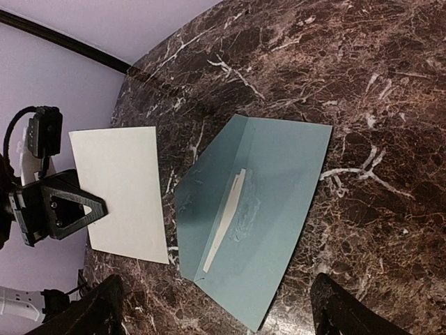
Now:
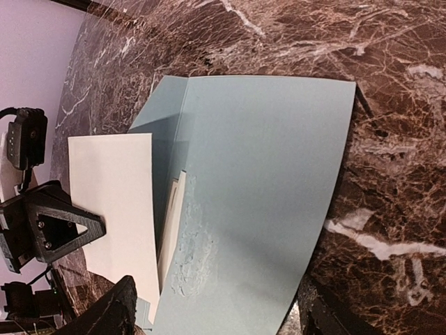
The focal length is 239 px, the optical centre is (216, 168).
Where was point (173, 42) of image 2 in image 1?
[215, 102]
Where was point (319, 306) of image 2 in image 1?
on the gripper
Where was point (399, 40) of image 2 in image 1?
[320, 92]
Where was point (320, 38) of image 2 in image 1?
[288, 97]
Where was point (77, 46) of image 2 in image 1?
[120, 101]
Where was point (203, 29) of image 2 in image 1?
[232, 95]
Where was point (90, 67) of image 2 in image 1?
[142, 117]
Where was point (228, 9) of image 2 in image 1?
[246, 84]
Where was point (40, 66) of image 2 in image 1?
[87, 115]
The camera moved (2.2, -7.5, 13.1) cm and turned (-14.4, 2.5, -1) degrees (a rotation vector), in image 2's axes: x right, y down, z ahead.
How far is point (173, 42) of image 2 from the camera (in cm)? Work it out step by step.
Match in image 1: (215, 102)
Lens distortion: too large to triangulate
Estimated depth ≈ 17.6 cm
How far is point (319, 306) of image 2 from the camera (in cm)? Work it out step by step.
Match in image 1: it moves with the camera, so can't triangulate
Estimated depth ≈ 7.1 cm
